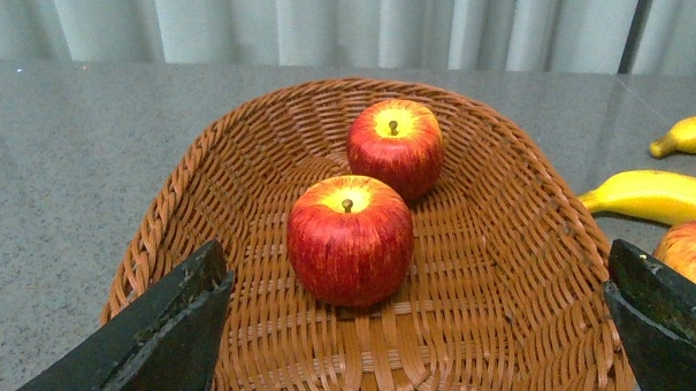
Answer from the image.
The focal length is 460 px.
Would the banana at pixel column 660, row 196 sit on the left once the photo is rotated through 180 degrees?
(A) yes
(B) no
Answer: A
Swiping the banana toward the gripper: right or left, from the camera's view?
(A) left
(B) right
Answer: A
